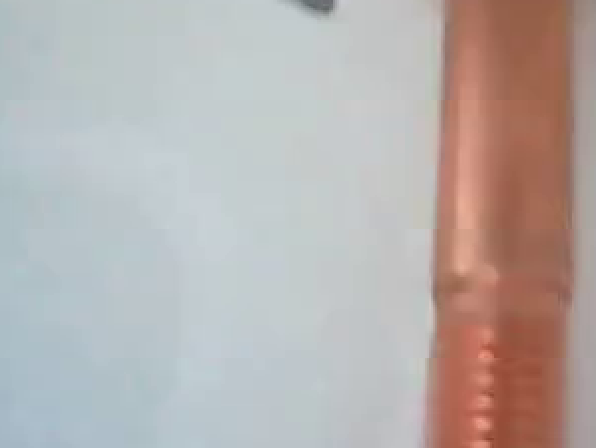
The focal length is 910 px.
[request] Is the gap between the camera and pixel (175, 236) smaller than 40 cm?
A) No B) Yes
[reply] B) Yes
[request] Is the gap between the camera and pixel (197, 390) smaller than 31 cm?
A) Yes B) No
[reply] A) Yes
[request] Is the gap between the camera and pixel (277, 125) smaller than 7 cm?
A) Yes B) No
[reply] B) No
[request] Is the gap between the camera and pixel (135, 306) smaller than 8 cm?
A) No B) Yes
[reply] A) No
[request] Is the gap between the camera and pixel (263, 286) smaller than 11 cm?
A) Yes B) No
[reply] B) No
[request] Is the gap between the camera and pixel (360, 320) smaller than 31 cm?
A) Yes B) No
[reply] A) Yes
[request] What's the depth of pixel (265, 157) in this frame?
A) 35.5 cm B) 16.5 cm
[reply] B) 16.5 cm
